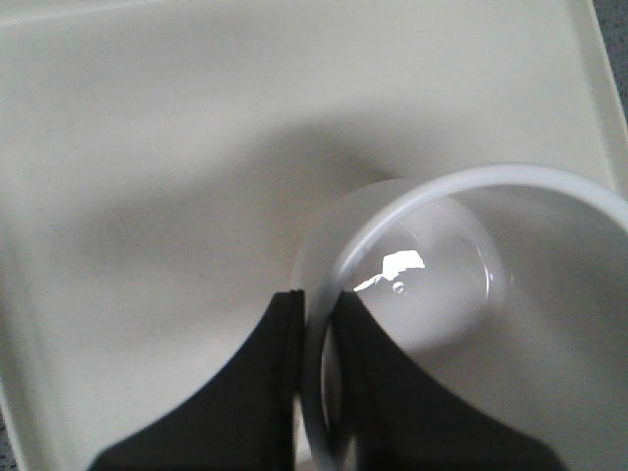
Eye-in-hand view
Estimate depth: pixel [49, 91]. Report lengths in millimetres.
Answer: Approximately 190 mm
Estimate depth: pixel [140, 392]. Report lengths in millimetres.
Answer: Approximately 193 mm
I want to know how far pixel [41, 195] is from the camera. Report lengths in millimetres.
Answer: Approximately 187 mm
